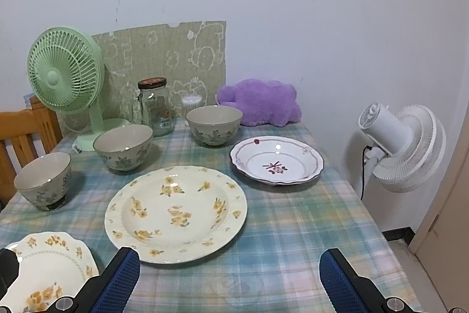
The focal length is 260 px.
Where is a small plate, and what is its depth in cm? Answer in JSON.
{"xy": [277, 160], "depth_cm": 50.7}
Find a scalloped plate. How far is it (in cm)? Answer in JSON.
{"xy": [49, 275], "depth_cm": 26.7}
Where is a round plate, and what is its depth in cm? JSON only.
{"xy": [176, 213], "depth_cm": 38.0}
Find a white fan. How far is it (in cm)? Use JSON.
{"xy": [402, 147], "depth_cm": 59.8}
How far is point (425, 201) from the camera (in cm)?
102.3
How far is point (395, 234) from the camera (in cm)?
117.1
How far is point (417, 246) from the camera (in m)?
1.078
